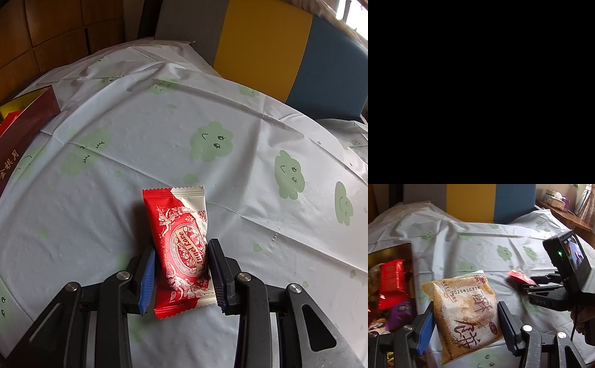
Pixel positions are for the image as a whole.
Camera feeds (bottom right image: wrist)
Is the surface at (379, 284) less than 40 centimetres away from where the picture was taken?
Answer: yep
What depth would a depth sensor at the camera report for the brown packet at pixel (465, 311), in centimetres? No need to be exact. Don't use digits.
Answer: ten centimetres
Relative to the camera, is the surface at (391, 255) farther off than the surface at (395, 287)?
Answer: yep
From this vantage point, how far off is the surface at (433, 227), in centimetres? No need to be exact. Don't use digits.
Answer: forty centimetres
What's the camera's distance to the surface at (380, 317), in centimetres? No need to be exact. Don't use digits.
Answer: fifteen centimetres
